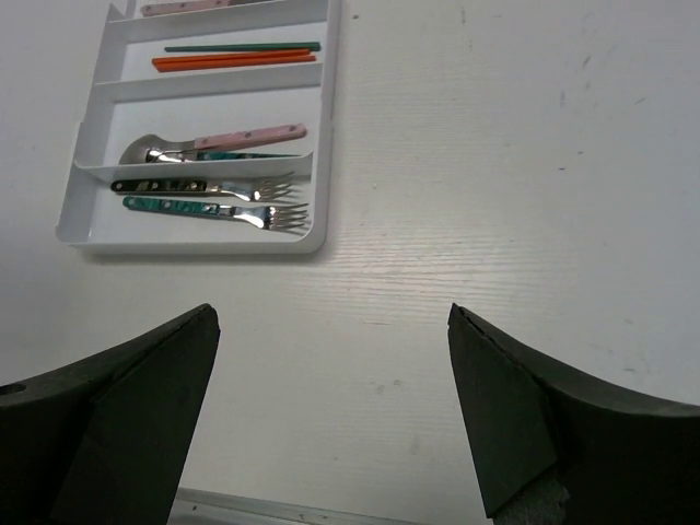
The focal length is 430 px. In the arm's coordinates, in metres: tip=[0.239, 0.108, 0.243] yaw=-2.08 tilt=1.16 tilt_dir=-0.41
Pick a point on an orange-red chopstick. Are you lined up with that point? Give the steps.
Orange-red chopstick: pixel (210, 65)
Where the gripper would land if lowered straight down: (399, 356)
Error right in the picture: about -0.202 m
Error up in the picture: about 0.316 m
Picture right, in the arm's axes = (cos(yaw), sin(yaw)) = (cos(-2.08), sin(-2.08)) = (-0.487, -0.873)
Picture up, in the arm's axes = (-sin(yaw), cos(yaw)) = (0.873, -0.487)
Move = error right * picture right + error up * picture up = -0.202 * (-0.487, -0.873) + 0.316 * (0.873, -0.487) = (0.374, 0.022) m
Target = tip + move = (0.239, 0.108) + (0.374, 0.022) = (0.613, 0.130) m
Distance to move = sqrt(0.374^2 + 0.022^2) = 0.375 m
Lined up (within 0.02 m)? 0.375 >= 0.02, so no
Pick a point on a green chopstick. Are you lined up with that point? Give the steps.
Green chopstick: pixel (314, 46)
Where the gripper would land if lowered straight down: (399, 356)
Error right in the picture: about -0.082 m
Error up in the picture: about 0.319 m
Picture right, in the arm's axes = (cos(yaw), sin(yaw)) = (cos(-2.08), sin(-2.08)) = (-0.487, -0.873)
Picture up, in the arm's axes = (-sin(yaw), cos(yaw)) = (0.873, -0.487)
Move = error right * picture right + error up * picture up = -0.082 * (-0.487, -0.873) + 0.319 * (0.873, -0.487) = (0.318, -0.084) m
Target = tip + move = (0.239, 0.108) + (0.318, -0.084) = (0.557, 0.024) m
Distance to move = sqrt(0.318^2 + (-0.084)^2) = 0.329 m
Lined up (within 0.02 m)? 0.329 >= 0.02, so no
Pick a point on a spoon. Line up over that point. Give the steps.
Spoon: pixel (147, 150)
Where the gripper would land if lowered straight down: (399, 356)
Error right in the picture: about -0.257 m
Error up in the picture: about 0.210 m
Picture right, in the arm's axes = (cos(yaw), sin(yaw)) = (cos(-2.08), sin(-2.08)) = (-0.487, -0.873)
Picture up, in the arm's axes = (-sin(yaw), cos(yaw)) = (0.873, -0.487)
Move = error right * picture right + error up * picture up = -0.257 * (-0.487, -0.873) + 0.210 * (0.873, -0.487) = (0.308, 0.122) m
Target = tip + move = (0.239, 0.108) + (0.308, 0.122) = (0.547, 0.230) m
Distance to move = sqrt(0.308^2 + 0.122^2) = 0.331 m
Lined up before moving (within 0.02 m)? 0.331 >= 0.02, so no
